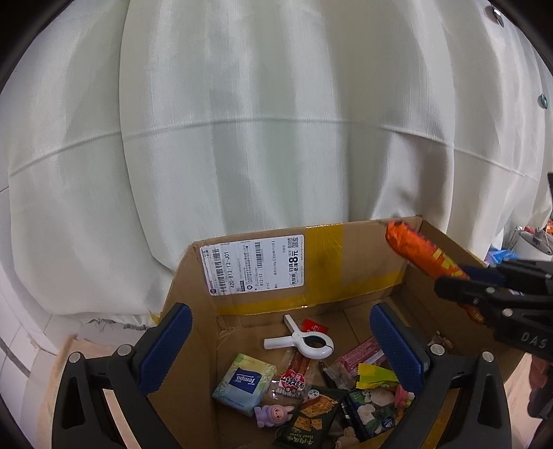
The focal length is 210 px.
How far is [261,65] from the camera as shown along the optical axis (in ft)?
0.49

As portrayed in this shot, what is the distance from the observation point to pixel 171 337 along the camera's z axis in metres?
0.08

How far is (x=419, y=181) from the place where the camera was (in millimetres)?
219

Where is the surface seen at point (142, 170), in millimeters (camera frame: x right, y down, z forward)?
(-130, -66, 162)

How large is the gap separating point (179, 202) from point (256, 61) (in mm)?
160

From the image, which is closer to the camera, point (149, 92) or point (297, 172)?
point (149, 92)

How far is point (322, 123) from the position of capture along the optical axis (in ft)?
0.65

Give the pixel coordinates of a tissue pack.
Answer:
(244,382)

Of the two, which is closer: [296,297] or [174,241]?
[174,241]

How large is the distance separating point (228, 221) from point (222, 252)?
0.04m

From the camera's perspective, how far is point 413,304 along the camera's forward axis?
0.28 meters

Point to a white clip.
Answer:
(304,342)

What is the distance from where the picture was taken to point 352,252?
0.25 metres

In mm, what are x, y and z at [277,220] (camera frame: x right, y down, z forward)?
(-2, -23, 251)

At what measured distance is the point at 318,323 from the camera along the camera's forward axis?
0.939 feet

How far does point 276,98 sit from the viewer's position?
17.3 centimetres

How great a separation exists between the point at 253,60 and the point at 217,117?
0.07m

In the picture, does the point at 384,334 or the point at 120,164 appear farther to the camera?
the point at 120,164

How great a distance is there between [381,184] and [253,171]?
5.89 inches
